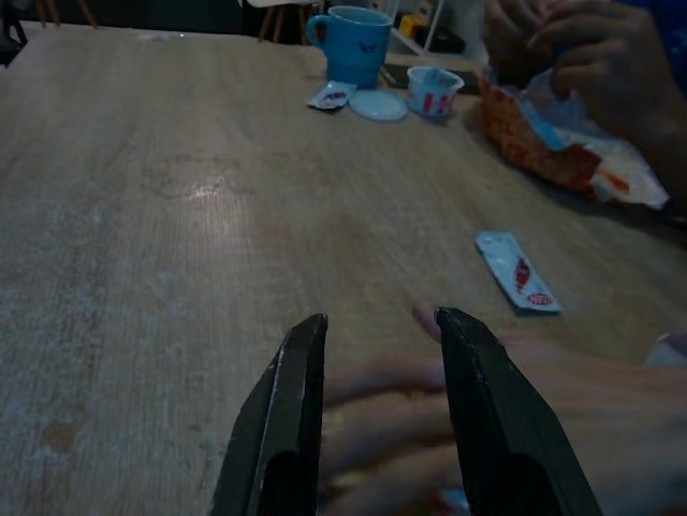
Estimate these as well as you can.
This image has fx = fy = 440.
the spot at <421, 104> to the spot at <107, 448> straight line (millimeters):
482
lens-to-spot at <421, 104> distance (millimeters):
537
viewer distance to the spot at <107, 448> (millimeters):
197
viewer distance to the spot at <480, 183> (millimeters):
440
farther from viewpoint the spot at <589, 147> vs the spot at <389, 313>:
spot at <589, 147>
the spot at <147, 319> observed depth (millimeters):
251
